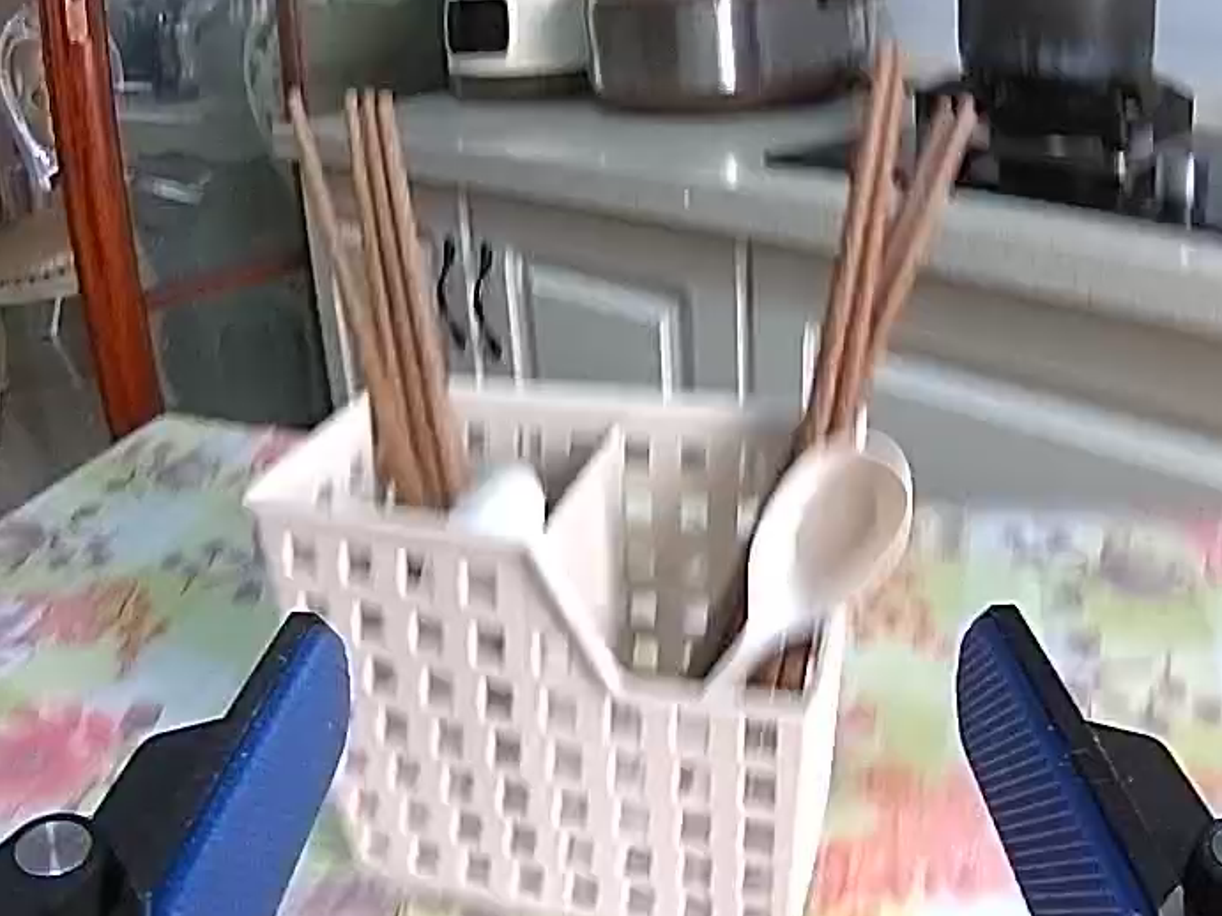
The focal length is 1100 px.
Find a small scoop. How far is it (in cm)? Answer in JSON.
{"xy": [839, 519], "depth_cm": 26.6}
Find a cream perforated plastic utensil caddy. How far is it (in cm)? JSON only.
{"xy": [534, 757], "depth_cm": 27.1}
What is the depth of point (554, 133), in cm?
115.0
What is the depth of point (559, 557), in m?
0.279
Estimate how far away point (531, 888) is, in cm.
29.7
